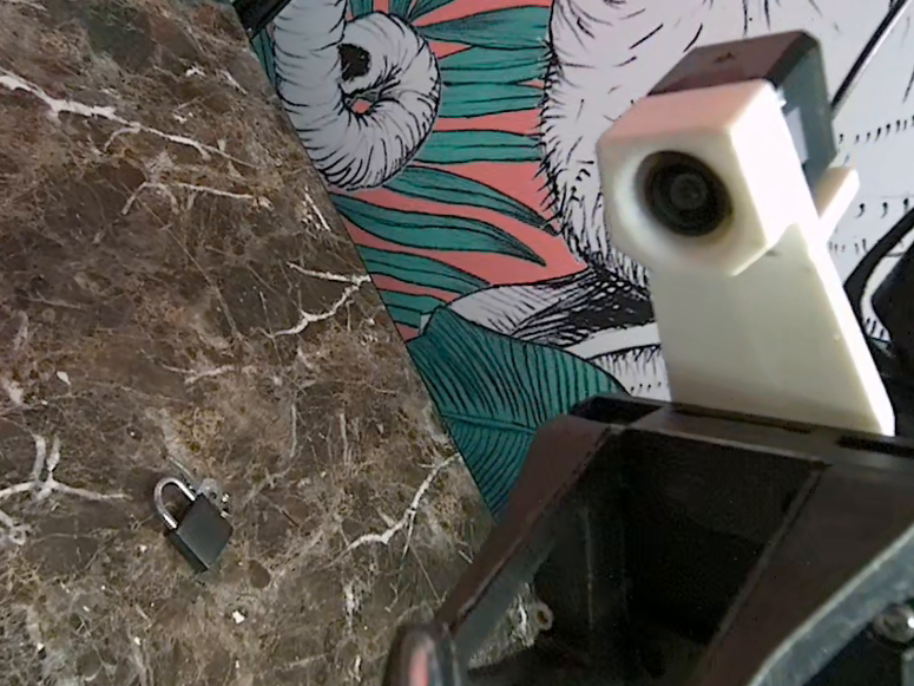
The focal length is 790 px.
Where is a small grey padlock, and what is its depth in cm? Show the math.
Position in the image: (202, 527)
Opposite edges: (159, 482), (223, 551)
Span in the image = sqrt((223 - 159)^2 + (551 - 482)^2) = 94 px
Real span ≈ 5.1 cm
Distance = focal length * real span / span in the image = 790 * 5.1 / 94 = 42.9 cm
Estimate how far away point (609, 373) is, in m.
0.737
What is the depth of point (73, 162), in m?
0.517
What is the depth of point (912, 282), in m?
0.225
